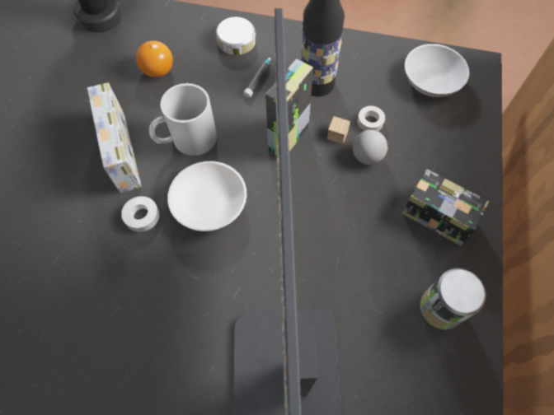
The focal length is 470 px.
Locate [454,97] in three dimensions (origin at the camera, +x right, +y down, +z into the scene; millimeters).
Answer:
(384, -238, 1004)

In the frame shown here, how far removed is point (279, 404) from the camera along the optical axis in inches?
28.99

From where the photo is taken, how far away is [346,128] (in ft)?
3.06

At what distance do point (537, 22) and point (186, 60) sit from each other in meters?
2.08

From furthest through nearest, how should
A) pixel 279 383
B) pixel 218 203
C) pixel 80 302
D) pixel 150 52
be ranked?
pixel 150 52
pixel 218 203
pixel 80 302
pixel 279 383

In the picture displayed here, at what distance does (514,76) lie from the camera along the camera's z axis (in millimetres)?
2182

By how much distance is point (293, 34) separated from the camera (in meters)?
1.09

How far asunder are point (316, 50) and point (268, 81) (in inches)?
6.63

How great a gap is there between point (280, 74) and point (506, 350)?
0.84 metres

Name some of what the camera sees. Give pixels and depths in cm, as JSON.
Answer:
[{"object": "cube", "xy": [338, 130], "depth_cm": 92.9}, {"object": "marker", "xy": [256, 78], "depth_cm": 100.9}, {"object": "box", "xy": [295, 104], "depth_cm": 83.7}]

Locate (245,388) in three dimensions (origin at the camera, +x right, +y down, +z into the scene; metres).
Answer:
(-0.049, 0.284, 0.748)

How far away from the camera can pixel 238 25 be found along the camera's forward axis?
1.05 metres

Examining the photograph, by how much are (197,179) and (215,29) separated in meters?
0.40

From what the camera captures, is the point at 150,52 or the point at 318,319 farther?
the point at 150,52

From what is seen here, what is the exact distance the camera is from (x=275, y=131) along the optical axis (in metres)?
0.87

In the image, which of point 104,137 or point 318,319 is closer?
point 318,319

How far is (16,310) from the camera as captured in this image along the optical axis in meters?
0.82

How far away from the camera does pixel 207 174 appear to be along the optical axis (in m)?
0.91
